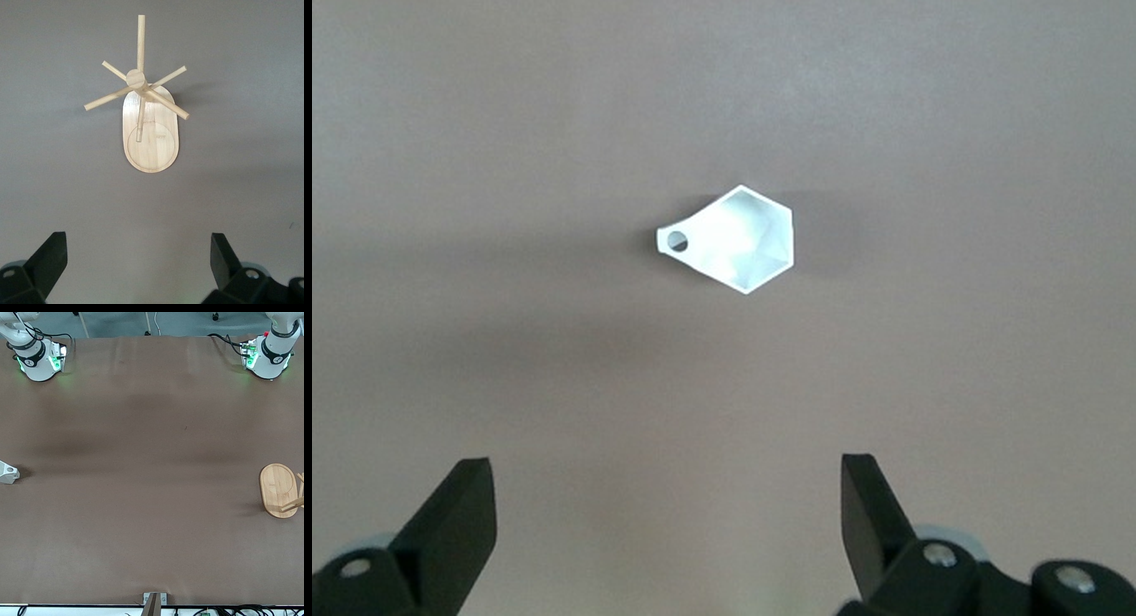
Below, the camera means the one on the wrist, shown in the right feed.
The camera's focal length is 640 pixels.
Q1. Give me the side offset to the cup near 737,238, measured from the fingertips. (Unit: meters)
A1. 0.039 meters right

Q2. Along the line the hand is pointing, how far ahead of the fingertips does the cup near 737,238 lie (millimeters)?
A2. about 403 millimeters

